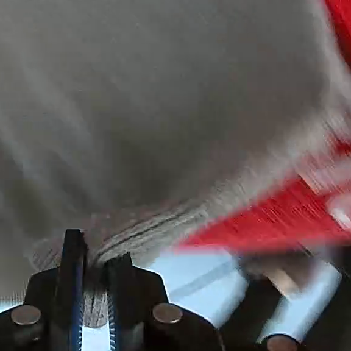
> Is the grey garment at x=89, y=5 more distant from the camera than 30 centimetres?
no
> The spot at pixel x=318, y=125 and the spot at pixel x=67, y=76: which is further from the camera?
spot at pixel x=67, y=76
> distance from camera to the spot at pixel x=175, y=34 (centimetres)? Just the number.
13.2
